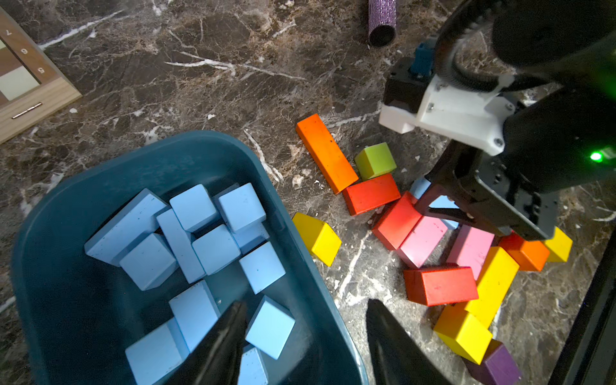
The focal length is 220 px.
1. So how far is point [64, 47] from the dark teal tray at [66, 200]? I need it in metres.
0.208 m
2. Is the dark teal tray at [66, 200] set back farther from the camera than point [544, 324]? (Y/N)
N
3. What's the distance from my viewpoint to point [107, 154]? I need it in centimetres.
22.0 cm
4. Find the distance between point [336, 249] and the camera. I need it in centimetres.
22.8 cm
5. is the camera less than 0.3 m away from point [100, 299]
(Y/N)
Y
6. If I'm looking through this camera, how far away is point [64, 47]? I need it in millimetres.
242 mm
